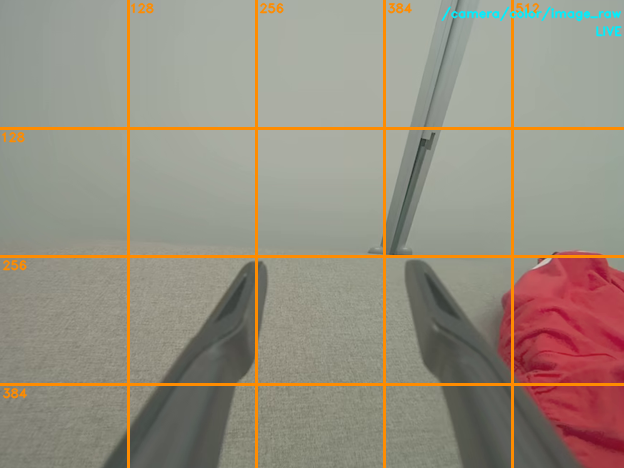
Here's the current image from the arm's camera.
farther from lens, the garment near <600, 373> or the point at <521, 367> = point at <521, 367>
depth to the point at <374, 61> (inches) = 24.5
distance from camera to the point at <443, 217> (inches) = 31.0
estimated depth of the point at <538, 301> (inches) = 10.6
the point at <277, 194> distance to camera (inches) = 27.8
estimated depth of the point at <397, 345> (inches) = 11.4
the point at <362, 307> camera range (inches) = 13.3
